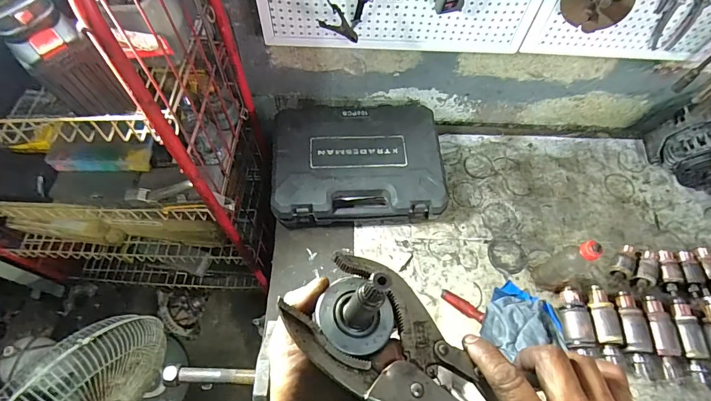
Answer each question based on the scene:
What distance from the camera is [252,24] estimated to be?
2.589 ft

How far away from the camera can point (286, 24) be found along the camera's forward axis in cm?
74.3

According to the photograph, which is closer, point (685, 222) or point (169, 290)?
point (685, 222)

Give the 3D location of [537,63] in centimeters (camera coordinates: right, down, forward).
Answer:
(39.4, -29.5, 85.6)

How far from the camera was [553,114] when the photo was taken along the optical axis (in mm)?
1019

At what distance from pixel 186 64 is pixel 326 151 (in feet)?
1.109

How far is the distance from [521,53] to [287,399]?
811 millimetres

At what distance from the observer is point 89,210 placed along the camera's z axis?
2.554 ft

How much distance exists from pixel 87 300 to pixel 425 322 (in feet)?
3.988

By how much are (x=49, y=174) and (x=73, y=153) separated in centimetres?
6.9

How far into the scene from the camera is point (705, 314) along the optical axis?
774 millimetres

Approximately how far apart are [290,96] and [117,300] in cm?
82.2

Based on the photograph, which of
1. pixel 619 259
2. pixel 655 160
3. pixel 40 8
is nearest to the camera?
pixel 40 8

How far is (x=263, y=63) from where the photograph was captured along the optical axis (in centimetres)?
86.5

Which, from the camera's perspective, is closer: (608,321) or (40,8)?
(40,8)

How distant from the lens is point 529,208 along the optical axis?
91.3 cm

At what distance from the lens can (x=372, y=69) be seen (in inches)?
34.79

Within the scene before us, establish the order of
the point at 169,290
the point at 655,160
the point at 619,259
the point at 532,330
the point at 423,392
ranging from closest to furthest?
the point at 423,392
the point at 532,330
the point at 619,259
the point at 655,160
the point at 169,290

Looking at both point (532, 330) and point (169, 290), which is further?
point (169, 290)

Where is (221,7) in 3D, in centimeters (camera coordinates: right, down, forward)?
(-23.7, -34.2, 70.2)

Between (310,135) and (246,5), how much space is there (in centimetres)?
28.5

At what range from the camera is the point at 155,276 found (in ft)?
4.342

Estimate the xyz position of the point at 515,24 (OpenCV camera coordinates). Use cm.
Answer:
(29.9, -32.7, 73.8)
